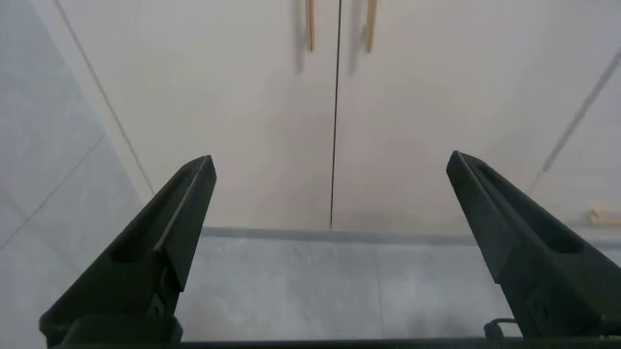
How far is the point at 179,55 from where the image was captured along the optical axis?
489 mm

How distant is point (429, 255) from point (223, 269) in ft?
1.885

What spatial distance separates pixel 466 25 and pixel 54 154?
0.645m

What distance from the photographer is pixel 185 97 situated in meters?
0.540

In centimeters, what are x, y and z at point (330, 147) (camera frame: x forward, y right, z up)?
(61.7, 3.9, 6.0)

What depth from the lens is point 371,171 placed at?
0.659m

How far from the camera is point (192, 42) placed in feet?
1.551

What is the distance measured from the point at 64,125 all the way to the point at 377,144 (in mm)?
535

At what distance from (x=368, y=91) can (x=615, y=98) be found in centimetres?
41.4

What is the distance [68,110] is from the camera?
0.504 m

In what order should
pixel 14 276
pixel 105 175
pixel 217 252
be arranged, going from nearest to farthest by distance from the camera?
pixel 14 276, pixel 105 175, pixel 217 252

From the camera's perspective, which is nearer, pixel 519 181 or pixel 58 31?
pixel 58 31

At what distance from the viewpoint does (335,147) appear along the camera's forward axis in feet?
2.021

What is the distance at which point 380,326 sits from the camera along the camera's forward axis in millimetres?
759

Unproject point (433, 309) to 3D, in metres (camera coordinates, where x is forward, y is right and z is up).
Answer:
(0.785, 0.307, -0.329)

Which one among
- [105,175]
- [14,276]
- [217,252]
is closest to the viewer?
[14,276]

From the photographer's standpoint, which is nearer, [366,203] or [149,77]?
[149,77]

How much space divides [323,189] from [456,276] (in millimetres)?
457

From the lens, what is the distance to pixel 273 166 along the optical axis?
65.5cm

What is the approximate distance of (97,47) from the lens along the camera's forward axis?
48.2 centimetres

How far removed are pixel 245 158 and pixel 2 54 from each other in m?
0.376

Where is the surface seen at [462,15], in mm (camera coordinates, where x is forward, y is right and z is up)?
(436, 211, 228)

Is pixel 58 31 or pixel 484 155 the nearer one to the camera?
pixel 58 31
